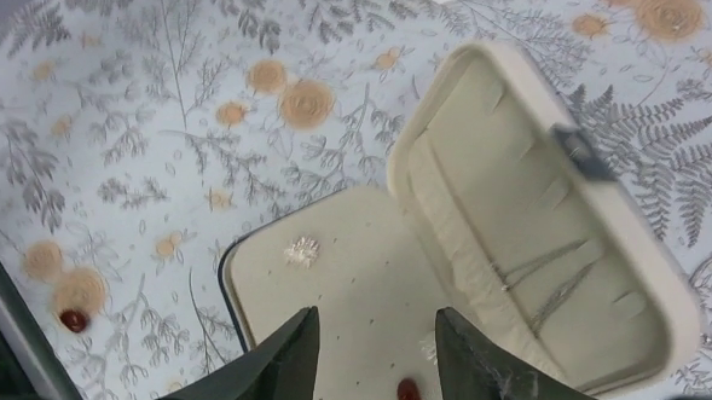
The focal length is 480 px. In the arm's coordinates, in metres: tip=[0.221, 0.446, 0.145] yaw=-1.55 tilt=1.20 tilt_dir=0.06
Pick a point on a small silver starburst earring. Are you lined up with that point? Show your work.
Small silver starburst earring: at (301, 254)
Where the gripper would land, going straight down: (400, 358)
Error right in the image ≈ -0.055 m
Error up in the image ≈ 0.057 m
Image right, in the arm's axes = (cos(yaw), sin(yaw)) = (cos(-1.55), sin(-1.55)) = (0.021, -1.000)
Image up, in the arm's axes = (-sin(yaw), cos(yaw)) = (1.000, 0.021)
Move = error right × image right + error up × image up = -0.055 × (0.021, -1.000) + 0.057 × (1.000, 0.021) = (0.056, 0.056) m
Target = tip + move = (0.221, 0.446) + (0.056, 0.056) = (0.277, 0.502) m
Length of the move = √(0.056² + 0.056²) = 0.079 m
Lined up (within 0.02 m)? 0.079 ≥ 0.02, so no
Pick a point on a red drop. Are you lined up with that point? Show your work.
Red drop: at (409, 398)
Where the gripper would land, going straight down: (400, 358)
Error right in the image ≈ 0.005 m
Error up in the image ≈ -0.020 m
Image right, in the arm's axes = (cos(yaw), sin(yaw)) = (cos(-1.55), sin(-1.55)) = (0.021, -1.000)
Image up, in the arm's axes = (-sin(yaw), cos(yaw)) = (1.000, 0.021)
Move = error right × image right + error up × image up = 0.005 × (0.021, -1.000) + (-0.020) × (1.000, 0.021) = (-0.020, -0.005) m
Target = tip + move = (0.221, 0.446) + (-0.020, -0.005) = (0.201, 0.441) m
Length of the move = √((-0.020)² + (-0.005)²) = 0.021 m
Lined up (within 0.02 m)? 0.021 ≥ 0.02, so no
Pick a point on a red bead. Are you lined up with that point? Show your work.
Red bead: at (74, 319)
Where the gripper would land, going straight down: (400, 358)
Error right in the image ≈ -0.210 m
Error up in the image ≈ 0.028 m
Image right, in the arm's axes = (cos(yaw), sin(yaw)) = (cos(-1.55), sin(-1.55)) = (0.021, -1.000)
Image up, in the arm's axes = (-sin(yaw), cos(yaw)) = (1.000, 0.021)
Move = error right × image right + error up × image up = -0.210 × (0.021, -1.000) + 0.028 × (1.000, 0.021) = (0.024, 0.211) m
Target = tip + move = (0.221, 0.446) + (0.024, 0.211) = (0.245, 0.657) m
Length of the move = √(0.024² + 0.211²) = 0.212 m
Lined up (within 0.02 m)? 0.212 ≥ 0.02, so no
